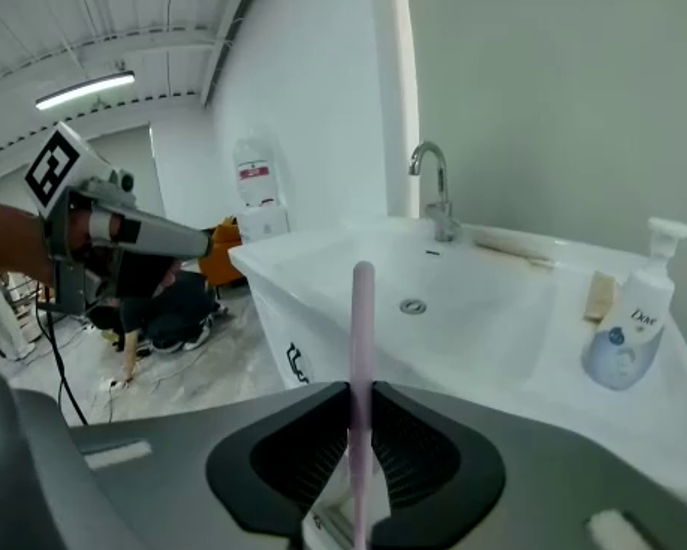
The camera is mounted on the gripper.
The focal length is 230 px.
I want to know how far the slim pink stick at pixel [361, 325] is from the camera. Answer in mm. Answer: 113
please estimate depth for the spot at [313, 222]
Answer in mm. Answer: 1258
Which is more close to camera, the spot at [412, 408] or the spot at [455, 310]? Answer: spot at [412, 408]
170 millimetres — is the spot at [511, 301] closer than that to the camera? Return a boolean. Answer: False
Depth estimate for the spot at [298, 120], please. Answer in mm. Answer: 1077
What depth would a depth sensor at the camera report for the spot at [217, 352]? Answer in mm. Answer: 1378
